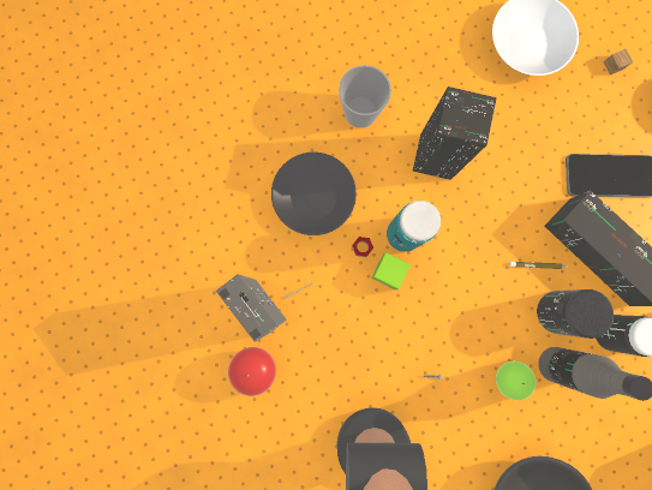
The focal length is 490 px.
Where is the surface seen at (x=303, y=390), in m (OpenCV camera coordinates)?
(-0.038, 0.246, 0.830)

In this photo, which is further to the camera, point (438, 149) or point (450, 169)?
point (450, 169)

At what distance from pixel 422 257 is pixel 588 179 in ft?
1.080

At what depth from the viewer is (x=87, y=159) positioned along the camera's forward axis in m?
0.874

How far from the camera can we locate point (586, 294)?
739 millimetres

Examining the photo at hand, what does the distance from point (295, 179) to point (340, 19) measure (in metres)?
0.313

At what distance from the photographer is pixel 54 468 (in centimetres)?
81.5

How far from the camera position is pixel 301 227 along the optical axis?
33.19 inches

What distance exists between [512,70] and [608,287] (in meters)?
0.425

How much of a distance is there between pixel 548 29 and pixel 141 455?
1.034m

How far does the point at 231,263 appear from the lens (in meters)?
0.854

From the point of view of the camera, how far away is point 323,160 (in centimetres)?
85.6

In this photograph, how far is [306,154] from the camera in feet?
2.793

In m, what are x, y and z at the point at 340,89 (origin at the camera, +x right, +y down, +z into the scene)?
(0.023, -0.251, 0.793)

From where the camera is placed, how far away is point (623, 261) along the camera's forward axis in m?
0.785

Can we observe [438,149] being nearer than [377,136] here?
Yes
